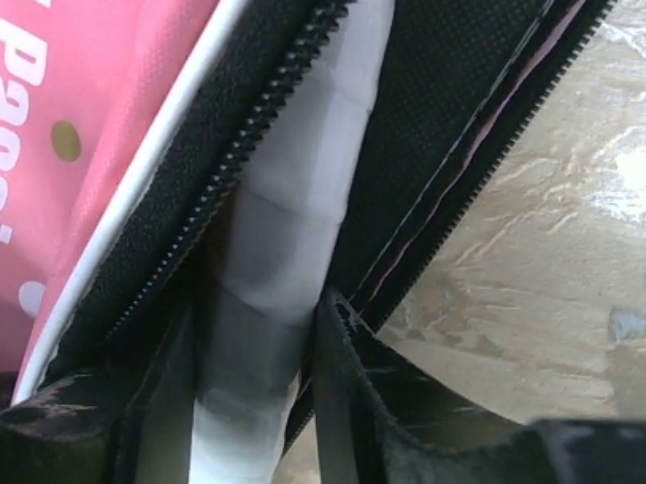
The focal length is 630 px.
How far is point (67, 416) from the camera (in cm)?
7.3
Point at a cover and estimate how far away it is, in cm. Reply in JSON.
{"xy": [59, 26], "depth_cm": 11.7}
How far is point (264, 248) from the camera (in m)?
0.121
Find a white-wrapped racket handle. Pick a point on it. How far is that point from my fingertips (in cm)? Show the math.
Where the fingertips would meet: pixel (256, 300), depth ≈ 14.9 cm
White-wrapped racket handle: pixel (291, 232), depth ≈ 11.9 cm
Ahead = object depth − fingertip depth = 11.9 − 14.9 = -3.0 cm
Right of the fingertips ≈ 0.7 cm
Down from the fingertips ≈ -1.7 cm
Straight-line distance = √(ahead² + right² + down²) = √((-3.0)² + 0.7² + (-1.7)²) = 3.5 cm
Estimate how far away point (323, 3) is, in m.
0.078
